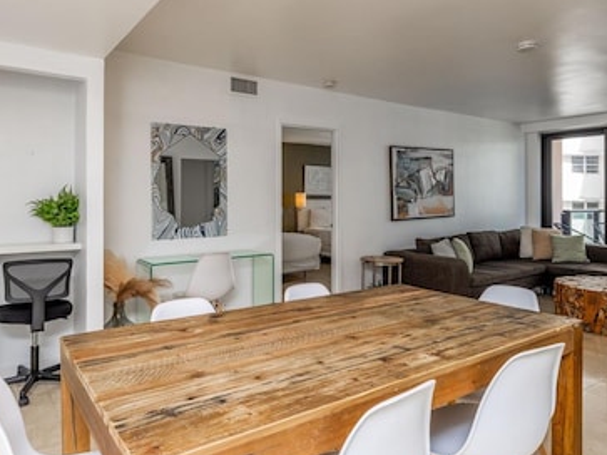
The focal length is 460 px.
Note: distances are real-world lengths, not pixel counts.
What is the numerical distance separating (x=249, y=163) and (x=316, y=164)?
4.64m

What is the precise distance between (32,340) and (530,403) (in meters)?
3.18

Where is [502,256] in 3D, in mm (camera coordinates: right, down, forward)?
(2776, 379, 6581)

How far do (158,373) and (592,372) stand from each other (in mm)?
3440

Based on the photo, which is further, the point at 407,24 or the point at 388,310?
the point at 407,24

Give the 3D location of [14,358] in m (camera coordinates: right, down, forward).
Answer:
(-2.16, 0.96, 3.48)

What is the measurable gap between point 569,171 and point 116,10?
286 inches

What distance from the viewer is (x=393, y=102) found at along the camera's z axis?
19.0ft

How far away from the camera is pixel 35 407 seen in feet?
9.66

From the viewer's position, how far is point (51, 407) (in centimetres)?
296

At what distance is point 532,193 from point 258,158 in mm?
5261

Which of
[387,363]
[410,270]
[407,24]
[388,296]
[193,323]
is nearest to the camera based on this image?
[387,363]

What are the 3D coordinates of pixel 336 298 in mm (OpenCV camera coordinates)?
(166, 347, 2368)

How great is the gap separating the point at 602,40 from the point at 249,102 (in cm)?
302

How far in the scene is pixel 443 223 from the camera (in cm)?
658

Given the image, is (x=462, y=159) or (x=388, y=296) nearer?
(x=388, y=296)

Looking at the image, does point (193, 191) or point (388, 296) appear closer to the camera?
point (388, 296)

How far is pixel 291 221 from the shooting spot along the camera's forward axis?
879 cm

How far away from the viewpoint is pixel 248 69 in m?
4.25

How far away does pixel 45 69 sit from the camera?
9.76 ft

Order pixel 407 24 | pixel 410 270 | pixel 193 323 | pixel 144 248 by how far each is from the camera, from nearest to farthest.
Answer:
1. pixel 193 323
2. pixel 407 24
3. pixel 144 248
4. pixel 410 270

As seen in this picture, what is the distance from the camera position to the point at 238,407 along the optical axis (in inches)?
45.2

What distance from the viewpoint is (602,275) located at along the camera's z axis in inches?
216
